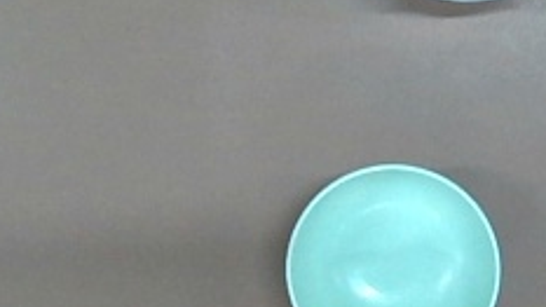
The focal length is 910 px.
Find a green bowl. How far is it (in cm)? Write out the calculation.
Pixel: (394, 261)
Opposite edges: (287, 269), (500, 269)
Span in the image = 500 − 287 = 213 px
Actual span ≈ 13.9 cm
Distance = focal length × actual span / span in the image = 910 × 13.9 / 213 = 59.4 cm
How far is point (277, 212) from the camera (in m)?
0.616
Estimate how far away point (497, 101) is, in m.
0.600
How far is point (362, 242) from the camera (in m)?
0.607
